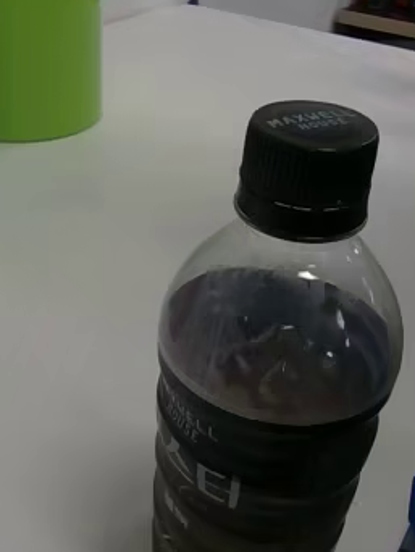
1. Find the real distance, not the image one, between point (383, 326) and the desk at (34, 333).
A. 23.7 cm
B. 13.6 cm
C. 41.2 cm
A
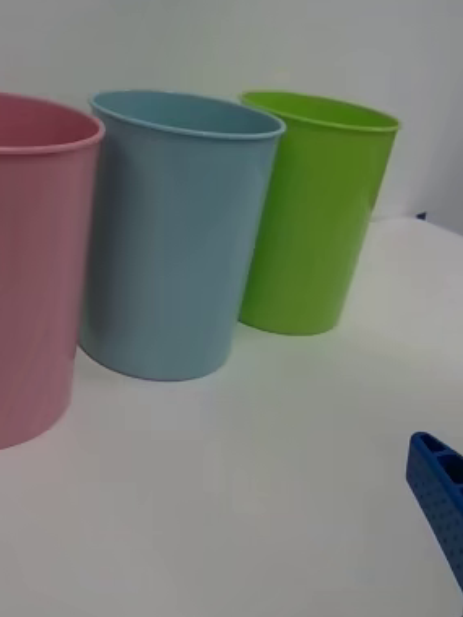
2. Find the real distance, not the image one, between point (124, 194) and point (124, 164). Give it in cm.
2.3 cm
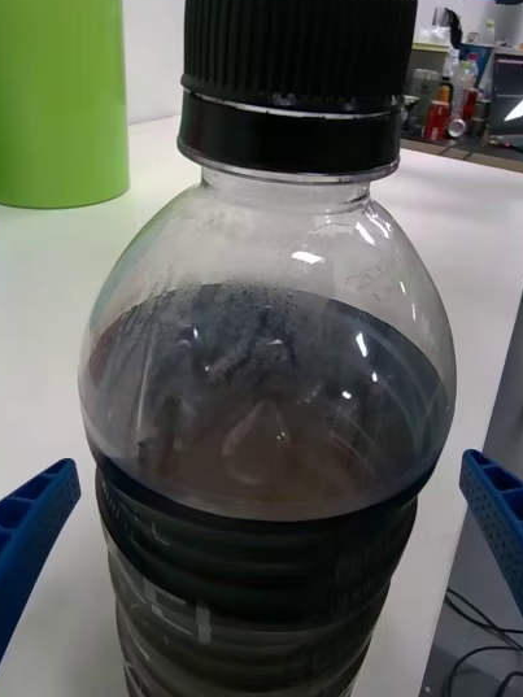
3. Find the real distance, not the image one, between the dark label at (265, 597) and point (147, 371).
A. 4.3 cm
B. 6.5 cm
A
